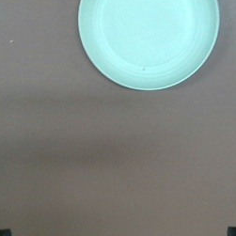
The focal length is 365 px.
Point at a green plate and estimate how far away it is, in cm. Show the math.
Position in the image: (149, 18)
Endpoints: (78, 18), (219, 18)
Apparent size = 219 - 78 = 141 px
Physical size ≈ 22.9 cm
Depth = focal length · physical size / apparent size = 365 · 22.9 / 141 = 59.3 cm
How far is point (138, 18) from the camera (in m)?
0.601
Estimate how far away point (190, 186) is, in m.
0.651
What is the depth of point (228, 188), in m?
0.648
